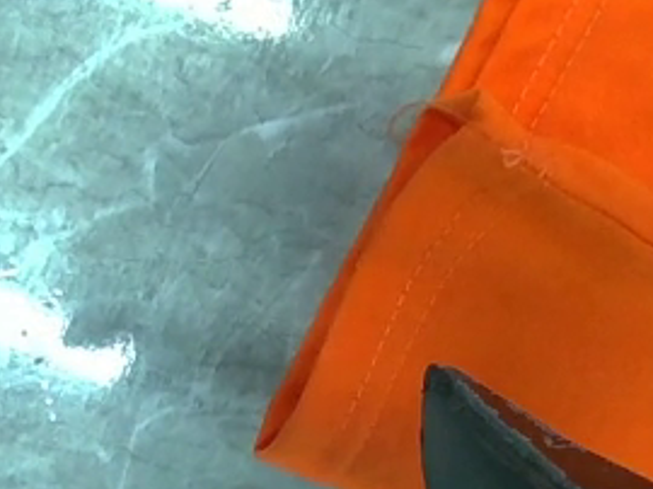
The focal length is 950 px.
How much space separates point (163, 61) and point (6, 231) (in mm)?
54

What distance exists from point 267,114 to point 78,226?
5.0cm

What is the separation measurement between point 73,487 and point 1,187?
75 millimetres

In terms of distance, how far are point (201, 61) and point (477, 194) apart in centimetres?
6.8

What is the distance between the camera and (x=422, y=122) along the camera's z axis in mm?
216

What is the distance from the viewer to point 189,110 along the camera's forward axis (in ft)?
0.70

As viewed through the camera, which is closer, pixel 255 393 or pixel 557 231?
pixel 557 231

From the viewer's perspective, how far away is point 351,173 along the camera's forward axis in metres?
0.22

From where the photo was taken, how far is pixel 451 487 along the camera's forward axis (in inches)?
5.27

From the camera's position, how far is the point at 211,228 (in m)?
0.22

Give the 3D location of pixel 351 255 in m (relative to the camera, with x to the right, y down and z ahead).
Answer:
(0.005, 0.003, 0.217)

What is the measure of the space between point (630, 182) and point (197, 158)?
9.6 centimetres

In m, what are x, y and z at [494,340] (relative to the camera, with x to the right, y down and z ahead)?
(0.037, 0.021, 0.214)

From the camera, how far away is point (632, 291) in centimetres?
21.7

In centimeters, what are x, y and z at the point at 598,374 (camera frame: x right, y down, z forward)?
(6.2, 3.0, 22.5)

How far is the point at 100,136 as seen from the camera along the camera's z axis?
0.698 ft

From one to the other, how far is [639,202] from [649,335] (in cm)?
3.2

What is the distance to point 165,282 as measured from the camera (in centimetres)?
21.9

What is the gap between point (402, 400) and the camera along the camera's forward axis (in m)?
0.21
